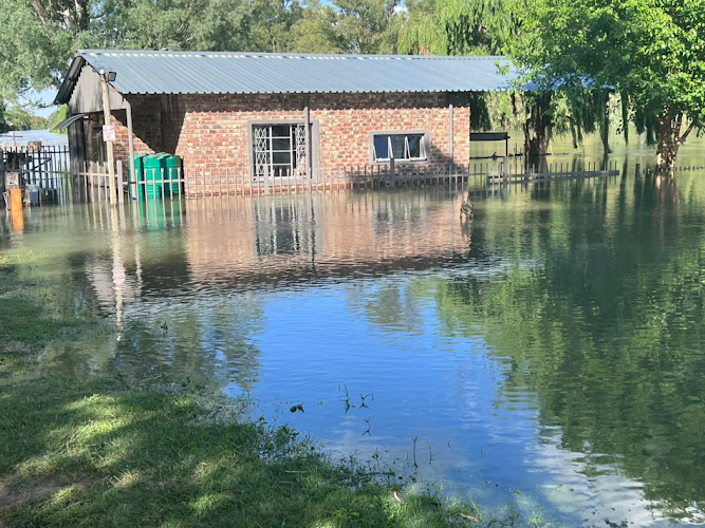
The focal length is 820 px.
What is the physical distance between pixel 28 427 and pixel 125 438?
0.85 meters

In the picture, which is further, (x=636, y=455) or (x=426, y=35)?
(x=426, y=35)

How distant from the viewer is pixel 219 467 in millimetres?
5697

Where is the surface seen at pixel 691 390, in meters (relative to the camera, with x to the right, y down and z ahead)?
(3.06, 1.14, 7.41)

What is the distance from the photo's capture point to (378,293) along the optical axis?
38.7 feet

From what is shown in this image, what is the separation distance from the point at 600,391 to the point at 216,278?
281 inches

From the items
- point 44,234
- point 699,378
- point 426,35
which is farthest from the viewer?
point 426,35

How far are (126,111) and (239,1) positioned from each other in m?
23.8

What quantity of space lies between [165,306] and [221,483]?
5899 mm

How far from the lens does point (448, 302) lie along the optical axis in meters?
11.1

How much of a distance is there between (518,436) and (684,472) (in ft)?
4.03

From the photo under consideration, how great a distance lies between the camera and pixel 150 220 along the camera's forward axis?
20745mm

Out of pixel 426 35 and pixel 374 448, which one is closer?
pixel 374 448

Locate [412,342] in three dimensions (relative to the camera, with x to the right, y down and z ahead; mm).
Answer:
(679, 888, 9239)

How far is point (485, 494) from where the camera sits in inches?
214

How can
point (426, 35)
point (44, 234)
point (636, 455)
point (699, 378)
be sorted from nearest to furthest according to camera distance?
point (636, 455)
point (699, 378)
point (44, 234)
point (426, 35)

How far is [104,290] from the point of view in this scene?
39.6 ft

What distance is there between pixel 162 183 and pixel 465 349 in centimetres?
1914

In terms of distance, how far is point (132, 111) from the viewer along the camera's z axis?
29.5 meters

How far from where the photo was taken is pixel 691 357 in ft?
27.7

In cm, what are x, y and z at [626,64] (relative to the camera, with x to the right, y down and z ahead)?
(975, -710, 2926)

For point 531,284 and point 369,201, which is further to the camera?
point 369,201

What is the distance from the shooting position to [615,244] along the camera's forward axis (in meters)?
15.7
